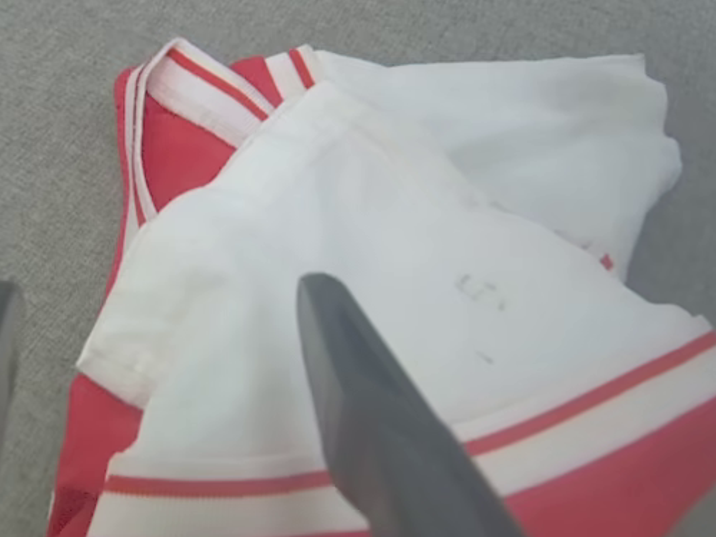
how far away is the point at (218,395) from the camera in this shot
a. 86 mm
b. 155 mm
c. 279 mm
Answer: b
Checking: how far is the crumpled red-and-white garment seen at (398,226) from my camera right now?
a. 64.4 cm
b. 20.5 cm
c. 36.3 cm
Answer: b
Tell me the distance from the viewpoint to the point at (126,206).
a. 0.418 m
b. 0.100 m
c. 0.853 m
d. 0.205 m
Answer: d
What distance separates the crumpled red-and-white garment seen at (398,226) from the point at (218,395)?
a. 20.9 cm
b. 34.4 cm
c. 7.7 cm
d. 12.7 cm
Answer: c
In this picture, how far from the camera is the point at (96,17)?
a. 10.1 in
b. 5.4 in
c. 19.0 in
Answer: a
